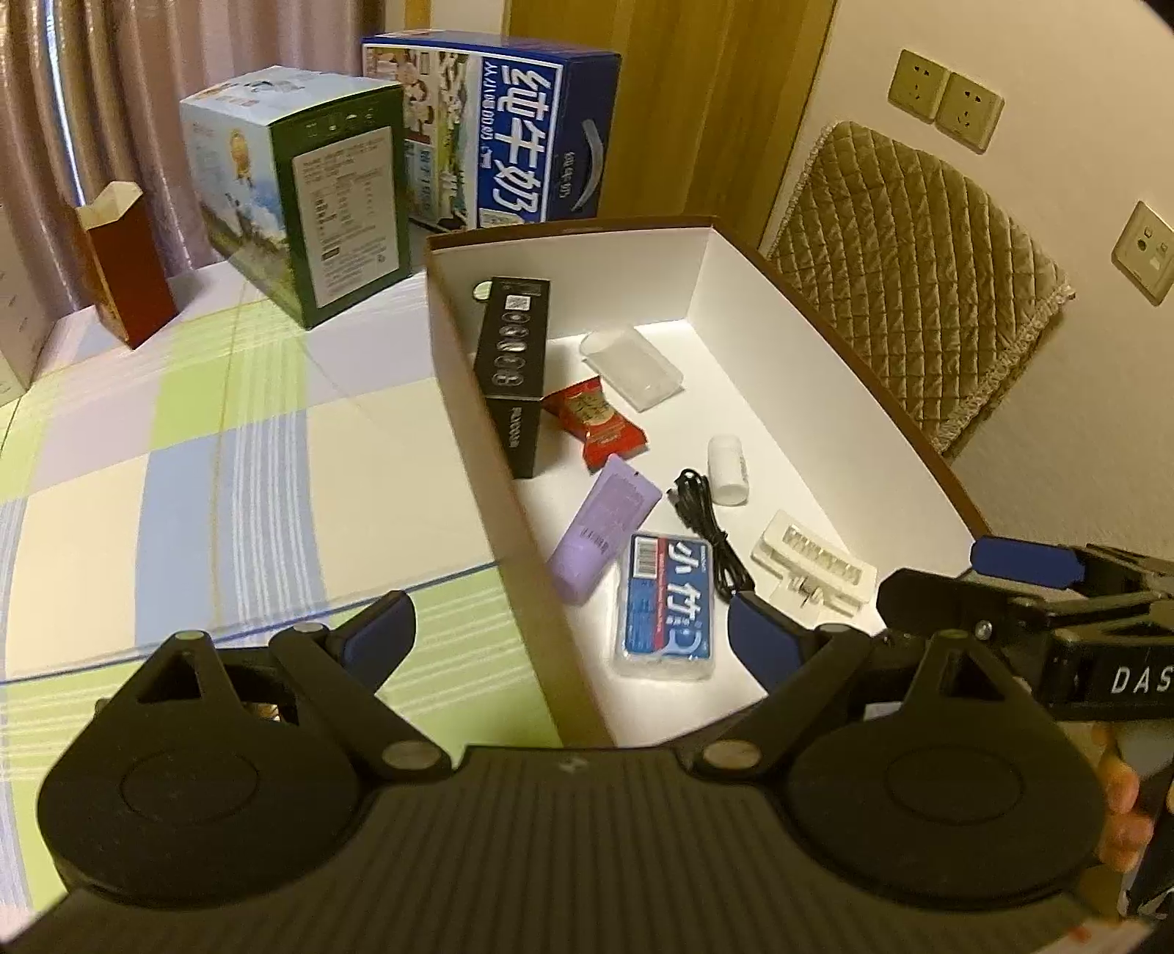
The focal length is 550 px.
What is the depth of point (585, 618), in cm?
31.7
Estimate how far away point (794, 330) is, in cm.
36.9
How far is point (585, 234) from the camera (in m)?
0.39
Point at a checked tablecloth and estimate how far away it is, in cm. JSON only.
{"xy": [183, 439], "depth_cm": 35.6}
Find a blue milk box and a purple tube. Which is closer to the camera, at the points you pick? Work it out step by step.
Blue milk box: pixel (506, 125), depth ≈ 42.0 cm
Purple tube: pixel (602, 525), depth ≈ 33.0 cm
Comparison: 33.0 < 42.0
Answer: purple tube
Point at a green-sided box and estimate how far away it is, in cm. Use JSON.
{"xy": [307, 190], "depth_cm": 35.3}
